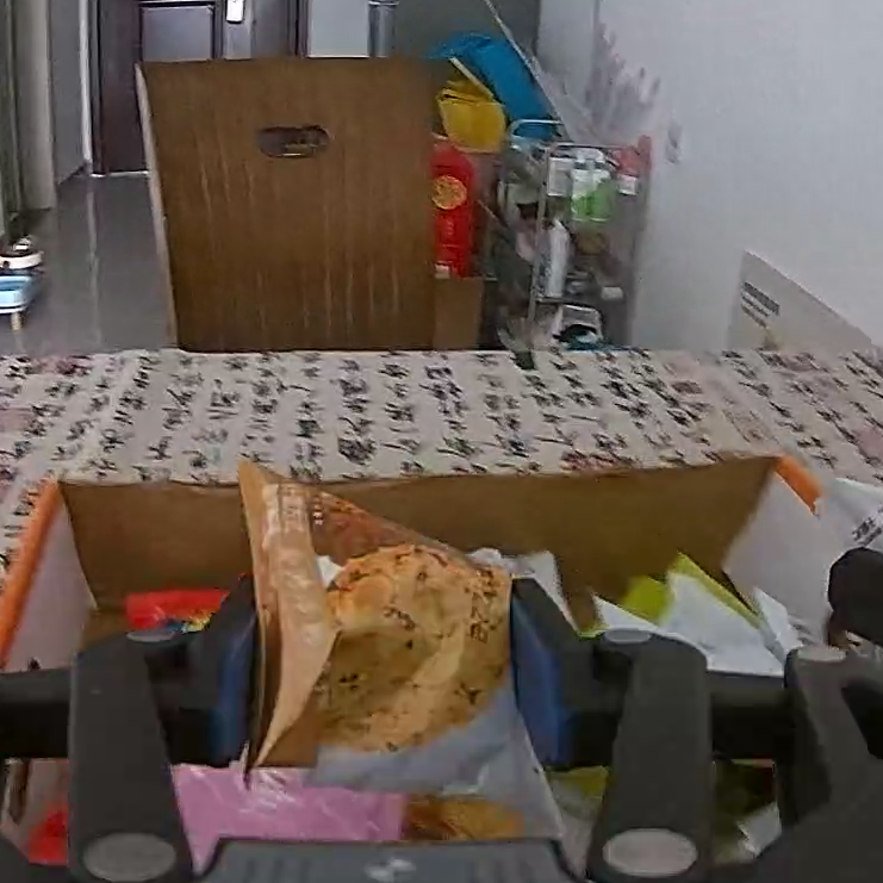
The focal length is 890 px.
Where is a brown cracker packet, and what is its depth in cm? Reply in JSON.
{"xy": [380, 627], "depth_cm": 13.0}
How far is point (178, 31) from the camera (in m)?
4.316
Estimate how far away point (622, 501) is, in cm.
38.7
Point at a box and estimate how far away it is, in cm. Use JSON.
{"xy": [95, 541], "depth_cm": 36.1}
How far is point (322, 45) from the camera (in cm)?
444.3
